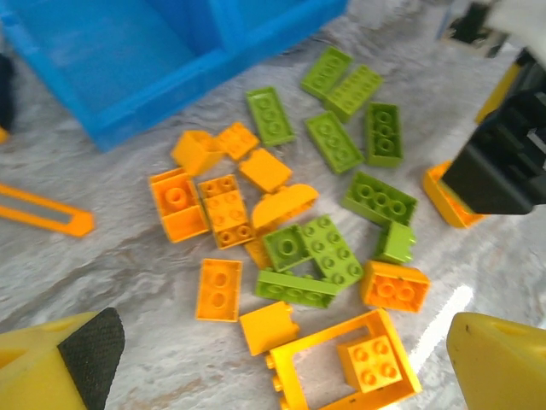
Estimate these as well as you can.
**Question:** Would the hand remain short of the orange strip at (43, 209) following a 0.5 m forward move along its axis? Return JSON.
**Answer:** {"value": false}

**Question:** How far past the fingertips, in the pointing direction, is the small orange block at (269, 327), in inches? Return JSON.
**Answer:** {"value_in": 5.1}

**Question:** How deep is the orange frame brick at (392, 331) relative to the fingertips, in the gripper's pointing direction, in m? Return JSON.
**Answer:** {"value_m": 0.122}

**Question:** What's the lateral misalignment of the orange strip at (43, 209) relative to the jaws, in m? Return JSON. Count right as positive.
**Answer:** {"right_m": -0.206}

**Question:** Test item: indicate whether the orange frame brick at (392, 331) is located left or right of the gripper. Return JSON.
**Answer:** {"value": "right"}

